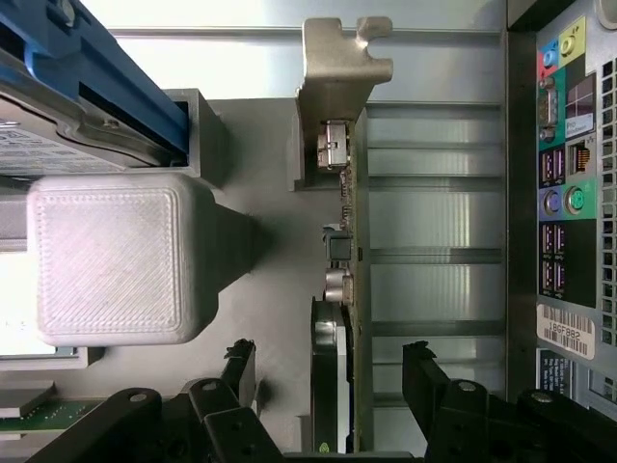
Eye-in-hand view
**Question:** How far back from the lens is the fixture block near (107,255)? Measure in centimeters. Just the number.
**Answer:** 6.1

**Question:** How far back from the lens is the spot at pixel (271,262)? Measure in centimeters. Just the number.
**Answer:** 20.8

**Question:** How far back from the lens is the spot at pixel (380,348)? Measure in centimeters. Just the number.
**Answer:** 21.2

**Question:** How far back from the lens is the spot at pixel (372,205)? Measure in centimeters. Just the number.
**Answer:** 21.1

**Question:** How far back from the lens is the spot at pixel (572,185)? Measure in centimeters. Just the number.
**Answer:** 16.7

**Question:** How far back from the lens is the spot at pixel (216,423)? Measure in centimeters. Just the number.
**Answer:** 8.1

